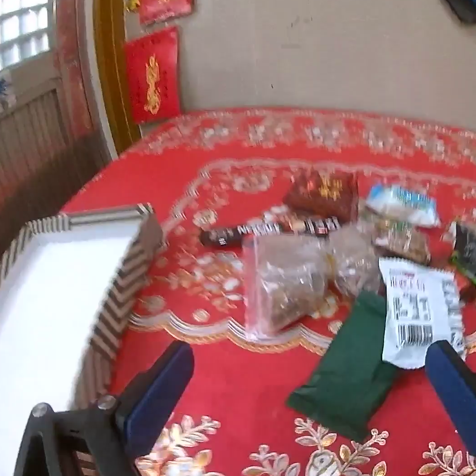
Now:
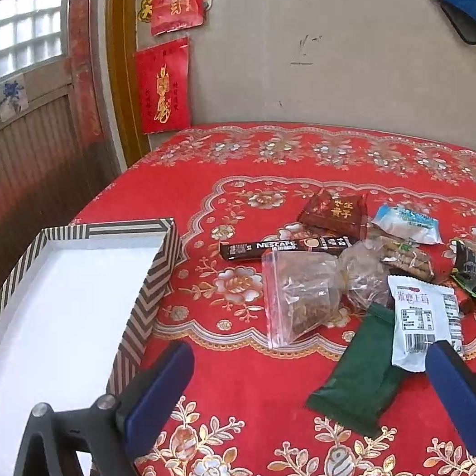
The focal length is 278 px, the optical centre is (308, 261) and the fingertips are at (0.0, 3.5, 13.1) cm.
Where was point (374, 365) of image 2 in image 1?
[363, 361]
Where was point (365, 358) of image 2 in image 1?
[353, 353]
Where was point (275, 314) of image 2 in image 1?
[255, 304]
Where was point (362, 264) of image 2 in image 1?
[351, 247]
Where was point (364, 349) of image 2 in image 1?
[352, 343]
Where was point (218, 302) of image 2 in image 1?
[196, 291]
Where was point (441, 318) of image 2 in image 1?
[439, 306]
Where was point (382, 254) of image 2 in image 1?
[373, 236]
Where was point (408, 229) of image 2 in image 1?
[403, 210]
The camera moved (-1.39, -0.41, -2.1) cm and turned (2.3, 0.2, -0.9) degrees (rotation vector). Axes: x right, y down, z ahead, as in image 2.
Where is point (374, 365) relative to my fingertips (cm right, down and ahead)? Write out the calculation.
In image 1: (363, 361)
Lens distortion: too large to triangulate
Estimated depth ≈ 18.1 cm
Right of the camera ≈ 4.6 cm
Down from the camera ≈ 7.3 cm
Offset = (right, down, depth) - fingertips = (4.6, 7.3, 18.1) - (0.0, 3.5, 13.1) = (4.6, 3.8, 5.0) cm
Between the fingers? no
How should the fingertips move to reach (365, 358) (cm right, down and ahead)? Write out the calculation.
In image 1: (353, 353)
Lens distortion: too large to triangulate
Estimated depth ≈ 18.5 cm
Right of the camera ≈ 4.0 cm
Down from the camera ≈ 6.9 cm
Offset = (right, down, depth) - fingertips = (4.0, 6.9, 18.5) - (0.0, 3.5, 13.1) = (4.0, 3.4, 5.4) cm
Between the fingers? no
